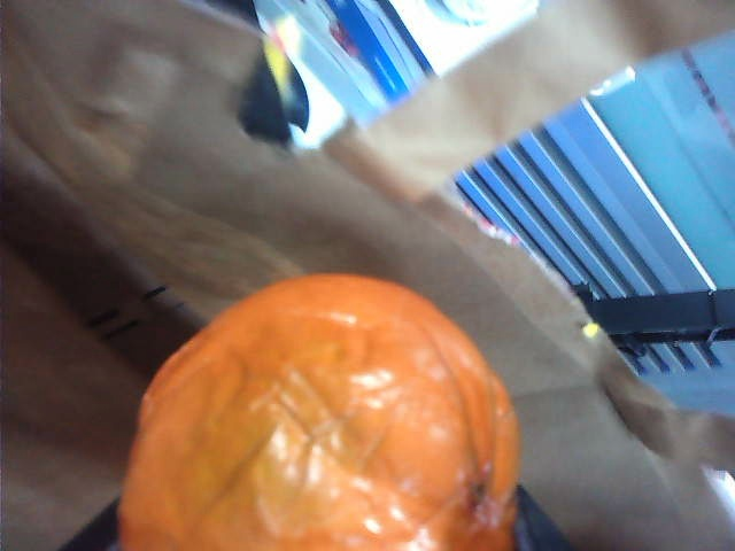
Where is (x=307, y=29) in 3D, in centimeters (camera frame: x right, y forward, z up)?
(-6.9, 51.7, 24.4)

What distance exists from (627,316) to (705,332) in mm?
56

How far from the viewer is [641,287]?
82.5 cm

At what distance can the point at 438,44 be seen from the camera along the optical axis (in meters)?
0.501

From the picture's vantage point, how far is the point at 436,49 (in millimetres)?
505

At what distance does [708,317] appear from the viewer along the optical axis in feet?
1.340

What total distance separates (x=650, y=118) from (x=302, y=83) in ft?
1.433

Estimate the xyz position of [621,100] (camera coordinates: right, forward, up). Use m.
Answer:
(0.305, 0.653, 0.220)

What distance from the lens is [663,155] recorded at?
67.0cm

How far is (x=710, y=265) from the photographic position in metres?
0.734

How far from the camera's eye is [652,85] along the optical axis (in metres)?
0.623

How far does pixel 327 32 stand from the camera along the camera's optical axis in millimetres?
519

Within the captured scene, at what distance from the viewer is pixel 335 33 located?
1.711 ft

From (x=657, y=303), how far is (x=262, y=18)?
430 mm

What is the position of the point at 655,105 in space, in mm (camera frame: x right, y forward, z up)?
(337, 635, 209)
